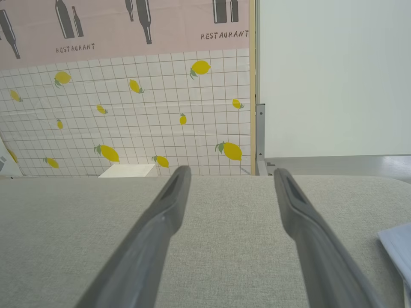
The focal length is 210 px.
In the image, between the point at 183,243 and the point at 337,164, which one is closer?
the point at 183,243

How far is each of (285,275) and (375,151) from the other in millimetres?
1110

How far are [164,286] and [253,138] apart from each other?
2.444ft

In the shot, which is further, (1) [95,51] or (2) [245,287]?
(1) [95,51]

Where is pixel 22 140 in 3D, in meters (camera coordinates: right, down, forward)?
(-0.931, -0.069, 1.129)

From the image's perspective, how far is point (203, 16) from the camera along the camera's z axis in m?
0.75

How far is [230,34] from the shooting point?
75.7cm

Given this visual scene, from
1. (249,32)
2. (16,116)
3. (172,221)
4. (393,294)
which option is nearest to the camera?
(172,221)

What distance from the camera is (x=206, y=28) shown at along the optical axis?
2.501 feet

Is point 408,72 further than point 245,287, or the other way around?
point 408,72

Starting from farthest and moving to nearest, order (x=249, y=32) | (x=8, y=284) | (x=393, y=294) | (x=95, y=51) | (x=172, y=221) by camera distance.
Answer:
(x=95, y=51) → (x=249, y=32) → (x=8, y=284) → (x=393, y=294) → (x=172, y=221)

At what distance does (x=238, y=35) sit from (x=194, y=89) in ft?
0.85

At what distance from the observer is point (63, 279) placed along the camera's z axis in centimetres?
25.7

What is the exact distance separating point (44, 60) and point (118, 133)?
0.42 metres

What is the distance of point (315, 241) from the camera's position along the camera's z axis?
6.7 centimetres

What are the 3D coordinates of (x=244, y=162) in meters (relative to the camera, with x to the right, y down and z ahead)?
(0.180, 0.037, 0.960)

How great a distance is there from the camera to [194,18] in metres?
0.76

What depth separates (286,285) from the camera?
217mm

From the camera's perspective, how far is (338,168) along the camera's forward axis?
1076 mm

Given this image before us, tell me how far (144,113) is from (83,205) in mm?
610

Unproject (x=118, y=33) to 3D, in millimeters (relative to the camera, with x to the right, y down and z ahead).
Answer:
(-327, -457, 819)

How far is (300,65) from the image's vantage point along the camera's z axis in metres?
0.90

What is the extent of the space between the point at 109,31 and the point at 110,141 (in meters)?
0.47
